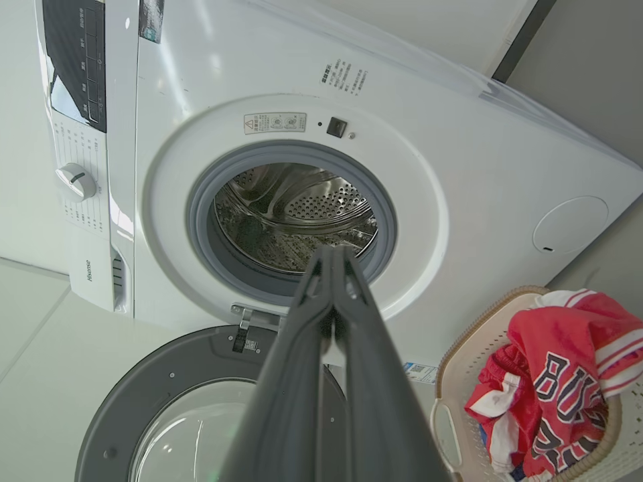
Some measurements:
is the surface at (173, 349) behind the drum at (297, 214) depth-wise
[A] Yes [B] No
[B] No
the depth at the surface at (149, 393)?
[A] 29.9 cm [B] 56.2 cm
[B] 56.2 cm
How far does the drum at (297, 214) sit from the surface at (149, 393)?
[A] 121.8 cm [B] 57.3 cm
[B] 57.3 cm
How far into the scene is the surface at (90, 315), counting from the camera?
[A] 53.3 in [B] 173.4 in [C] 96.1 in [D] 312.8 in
[A] 53.3 in
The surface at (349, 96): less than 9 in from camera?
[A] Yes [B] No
[B] No
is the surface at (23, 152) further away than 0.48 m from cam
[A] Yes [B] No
[A] Yes
